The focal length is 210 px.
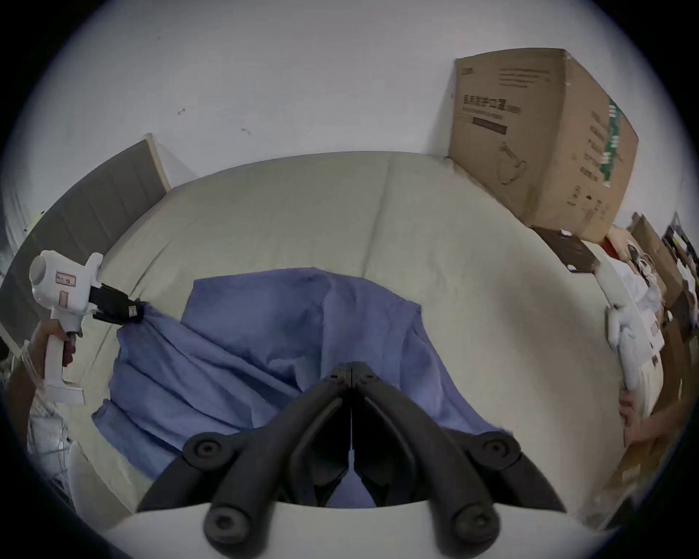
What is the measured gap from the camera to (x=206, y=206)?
1.668 ft

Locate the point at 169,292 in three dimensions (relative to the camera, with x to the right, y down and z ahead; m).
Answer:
(-0.324, 0.023, 0.280)

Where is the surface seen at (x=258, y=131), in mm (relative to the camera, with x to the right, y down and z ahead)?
(-408, -665, 713)

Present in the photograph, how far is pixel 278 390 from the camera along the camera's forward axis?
0.188 metres

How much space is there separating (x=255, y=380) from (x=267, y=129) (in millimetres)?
967

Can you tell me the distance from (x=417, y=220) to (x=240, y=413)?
16.56 inches

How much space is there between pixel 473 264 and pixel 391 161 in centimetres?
57.4

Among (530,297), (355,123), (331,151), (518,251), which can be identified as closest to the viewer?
(530,297)

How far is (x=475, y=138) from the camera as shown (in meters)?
0.549

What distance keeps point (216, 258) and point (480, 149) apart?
85.3cm

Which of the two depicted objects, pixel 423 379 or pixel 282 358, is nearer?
pixel 423 379

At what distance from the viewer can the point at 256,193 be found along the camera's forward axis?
0.523 meters

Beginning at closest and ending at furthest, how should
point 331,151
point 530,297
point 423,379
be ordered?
point 423,379 < point 530,297 < point 331,151

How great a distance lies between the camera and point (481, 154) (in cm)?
53.8

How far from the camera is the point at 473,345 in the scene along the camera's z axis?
0.686 ft

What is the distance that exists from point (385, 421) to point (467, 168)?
35.04 inches

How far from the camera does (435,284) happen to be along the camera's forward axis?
0.897ft

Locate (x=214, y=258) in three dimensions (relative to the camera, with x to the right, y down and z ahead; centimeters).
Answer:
(-25.1, -4.0, 33.1)

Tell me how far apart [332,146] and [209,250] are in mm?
726

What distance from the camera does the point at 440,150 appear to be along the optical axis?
79.3 centimetres

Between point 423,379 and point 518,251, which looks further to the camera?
point 518,251

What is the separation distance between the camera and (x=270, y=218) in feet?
1.344

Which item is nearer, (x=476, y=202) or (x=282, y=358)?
(x=282, y=358)
